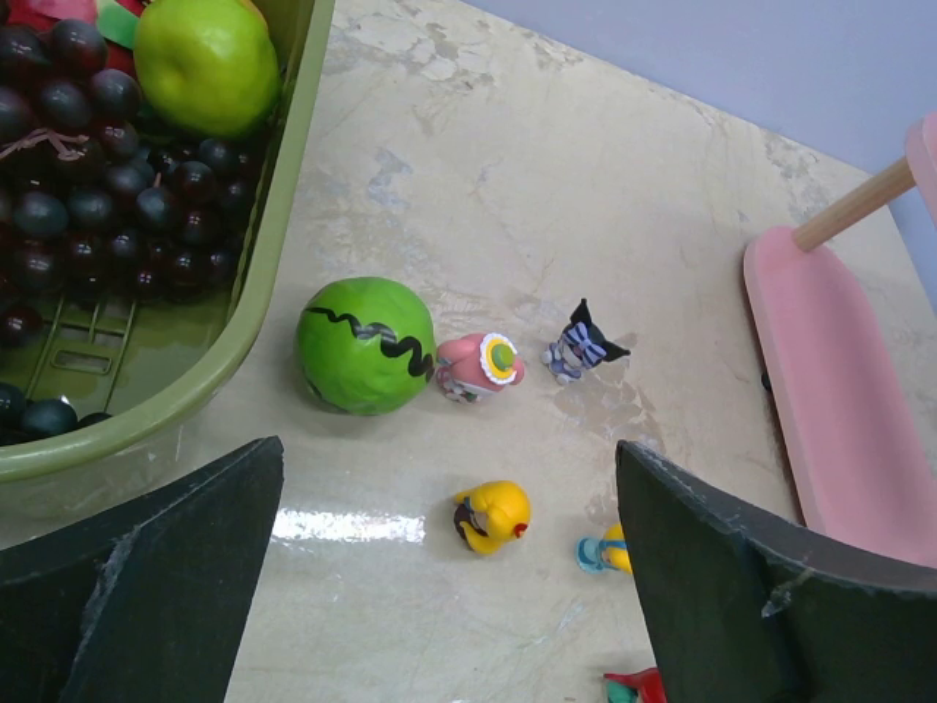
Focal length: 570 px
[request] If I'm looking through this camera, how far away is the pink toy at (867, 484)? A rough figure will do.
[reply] 20 in.
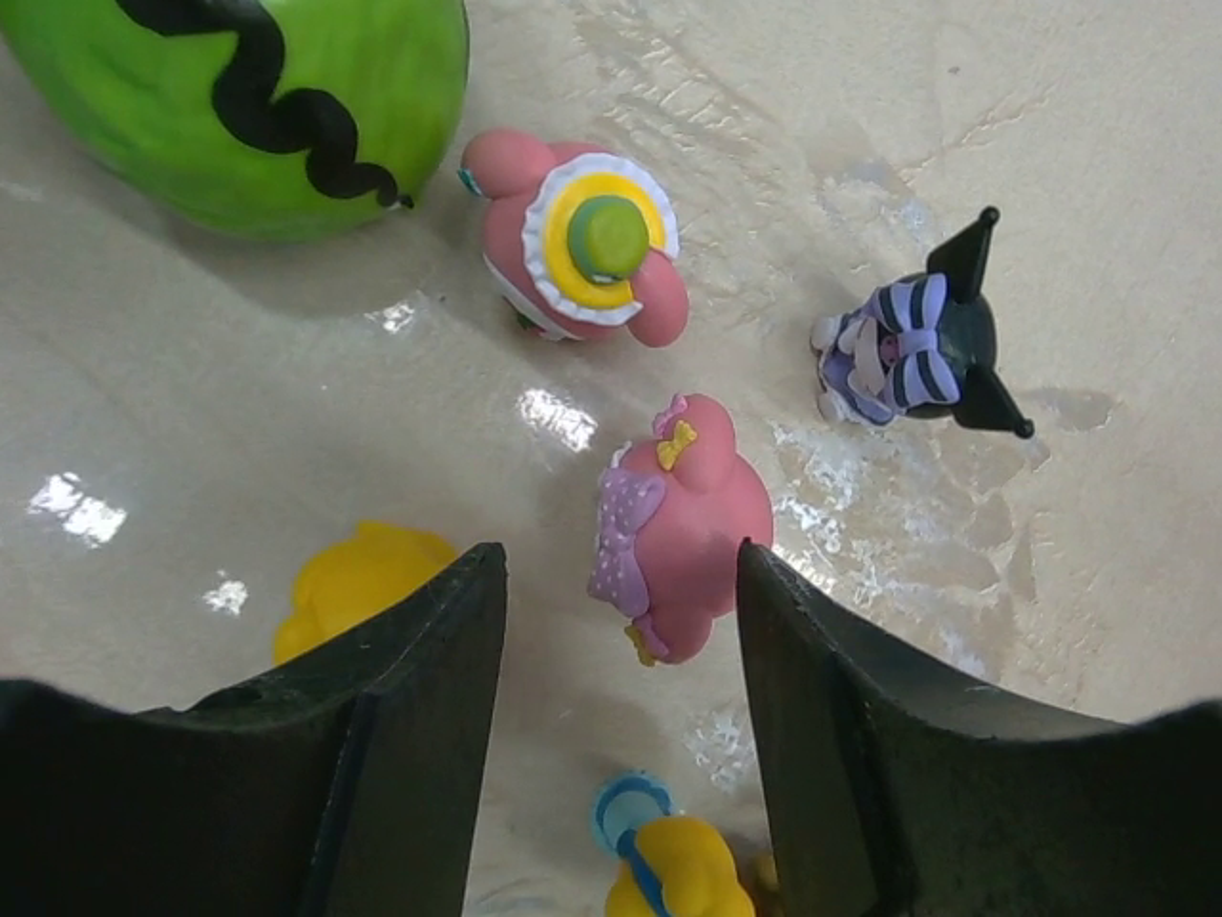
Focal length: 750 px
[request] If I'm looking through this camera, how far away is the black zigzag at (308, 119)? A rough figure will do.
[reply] 5 in.
